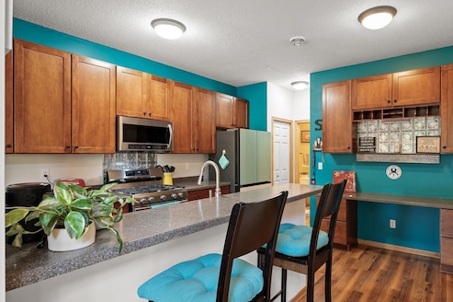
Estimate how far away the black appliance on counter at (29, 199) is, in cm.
92.8
